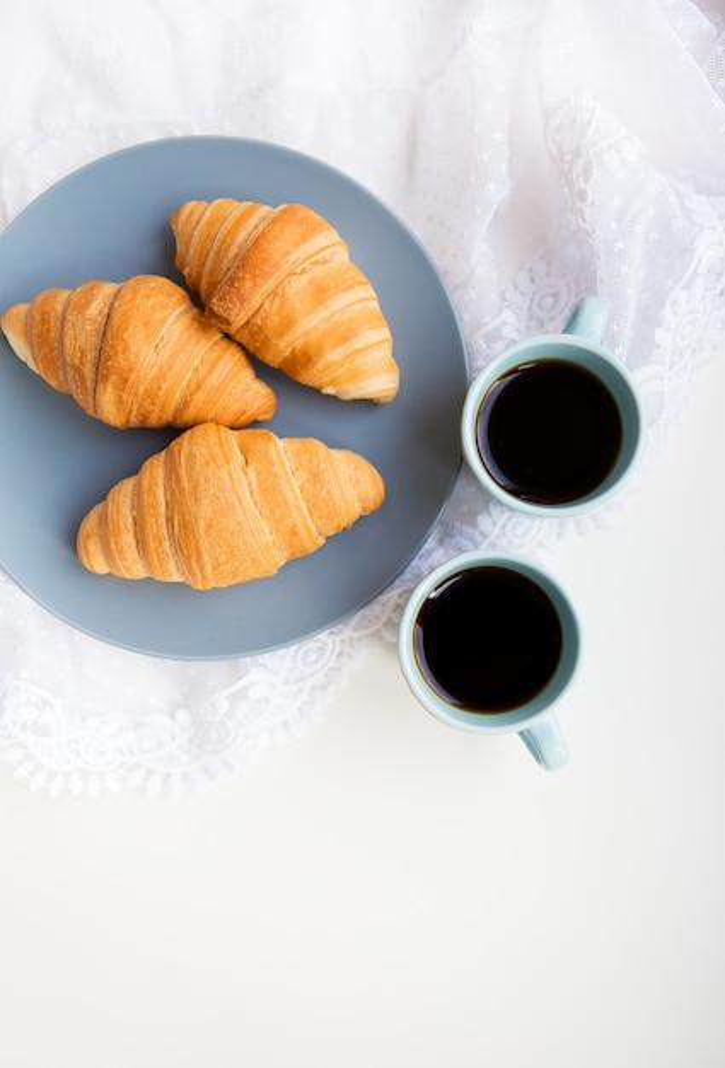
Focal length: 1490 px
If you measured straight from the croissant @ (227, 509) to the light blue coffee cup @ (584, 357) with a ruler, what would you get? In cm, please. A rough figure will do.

I get 17 cm.

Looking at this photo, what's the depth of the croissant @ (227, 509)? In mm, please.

Depth: 641 mm.

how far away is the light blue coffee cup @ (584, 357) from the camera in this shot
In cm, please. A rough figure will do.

Somewhere near 66 cm.

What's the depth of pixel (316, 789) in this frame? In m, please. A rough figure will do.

Maybe 0.72 m.

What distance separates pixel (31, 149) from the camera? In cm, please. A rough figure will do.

71 cm.

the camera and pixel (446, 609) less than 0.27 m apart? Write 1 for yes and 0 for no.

0

